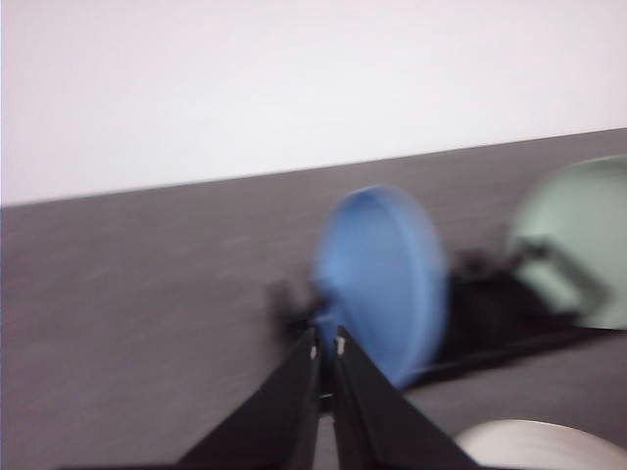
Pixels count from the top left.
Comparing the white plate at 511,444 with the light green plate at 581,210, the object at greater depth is the light green plate.
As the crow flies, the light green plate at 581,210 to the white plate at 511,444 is 29.8 cm.
